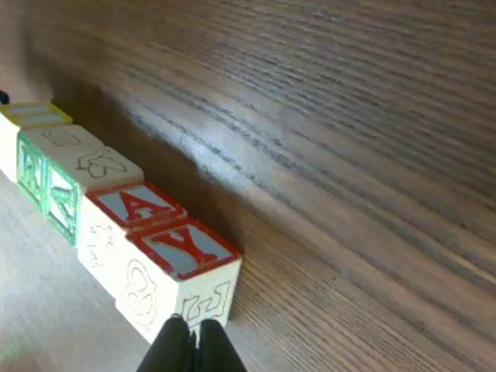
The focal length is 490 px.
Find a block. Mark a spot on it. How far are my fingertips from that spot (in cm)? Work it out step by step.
Where the fingertips would meet: at (189, 342), depth ~ 9.5 cm
Block: at (183, 268), depth ~ 15.3 cm
Ahead = object depth - fingertip depth = 15.3 - 9.5 = 5.8 cm
Right of the fingertips ~ -0.2 cm
Down from the fingertips ~ -0.2 cm
Total distance = sqrt(ahead**2 + right**2 + down**2) = sqrt(5.8**2 + (-0.2)**2 + (-0.2)**2) = 5.8 cm
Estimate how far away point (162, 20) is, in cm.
18.1
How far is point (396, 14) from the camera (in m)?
0.114
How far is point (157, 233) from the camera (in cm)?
16.7
